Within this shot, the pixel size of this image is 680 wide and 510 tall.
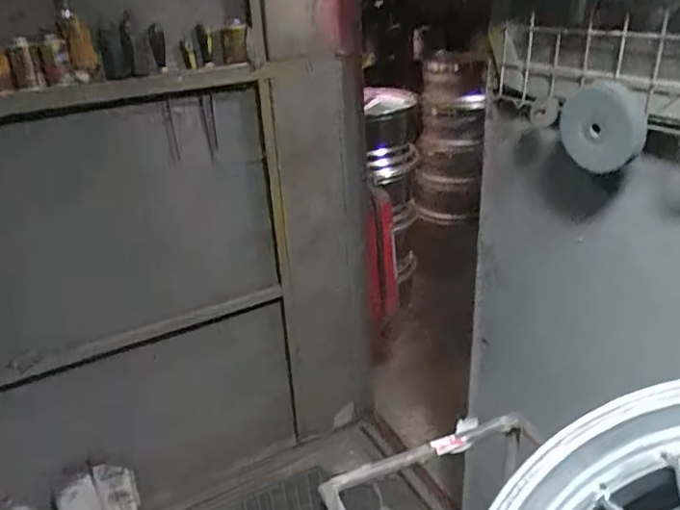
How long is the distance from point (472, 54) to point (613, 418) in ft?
7.506

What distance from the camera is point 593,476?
554 mm

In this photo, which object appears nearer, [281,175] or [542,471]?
[542,471]

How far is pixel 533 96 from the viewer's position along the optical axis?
862 mm

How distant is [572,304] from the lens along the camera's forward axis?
40.75 inches

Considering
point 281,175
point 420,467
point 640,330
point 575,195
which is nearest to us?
point 575,195

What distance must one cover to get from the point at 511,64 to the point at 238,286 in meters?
0.881

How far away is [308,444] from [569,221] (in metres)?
1.004

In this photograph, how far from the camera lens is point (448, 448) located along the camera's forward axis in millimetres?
789

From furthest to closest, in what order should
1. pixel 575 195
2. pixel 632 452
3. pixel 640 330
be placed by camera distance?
pixel 640 330 > pixel 575 195 > pixel 632 452

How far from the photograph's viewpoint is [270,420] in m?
1.557

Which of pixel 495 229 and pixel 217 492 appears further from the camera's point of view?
pixel 217 492

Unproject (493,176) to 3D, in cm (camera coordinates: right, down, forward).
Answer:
(26.9, -13.7, 100.2)

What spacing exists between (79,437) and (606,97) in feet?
4.561

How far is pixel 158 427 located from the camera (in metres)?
1.478

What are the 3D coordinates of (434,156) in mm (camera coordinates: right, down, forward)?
(439, -457, 2647)

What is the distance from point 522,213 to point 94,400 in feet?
3.577

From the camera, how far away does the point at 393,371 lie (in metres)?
1.889

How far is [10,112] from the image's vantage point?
102.2cm

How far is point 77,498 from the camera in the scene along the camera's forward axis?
1343mm

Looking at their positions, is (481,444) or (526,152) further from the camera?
(481,444)

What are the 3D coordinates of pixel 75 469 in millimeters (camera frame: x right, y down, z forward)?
(-672, 544, 1453)

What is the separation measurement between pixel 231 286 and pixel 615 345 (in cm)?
89.1
